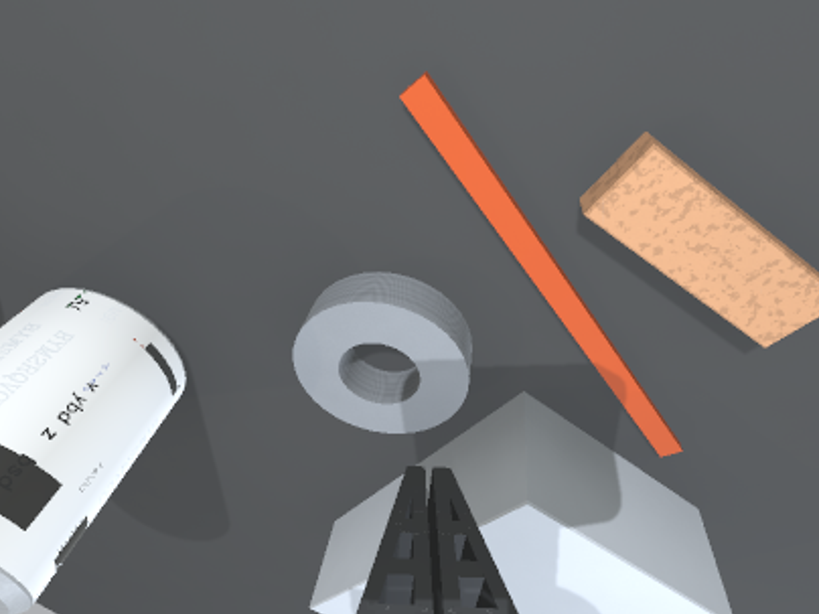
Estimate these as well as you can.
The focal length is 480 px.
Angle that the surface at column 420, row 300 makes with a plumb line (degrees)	0
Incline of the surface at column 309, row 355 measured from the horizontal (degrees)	0
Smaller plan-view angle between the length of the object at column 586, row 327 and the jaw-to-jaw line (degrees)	48
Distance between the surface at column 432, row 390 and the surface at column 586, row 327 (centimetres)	6.0
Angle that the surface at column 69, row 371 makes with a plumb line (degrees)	0
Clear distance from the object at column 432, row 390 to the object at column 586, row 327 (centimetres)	3.0
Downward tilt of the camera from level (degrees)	53
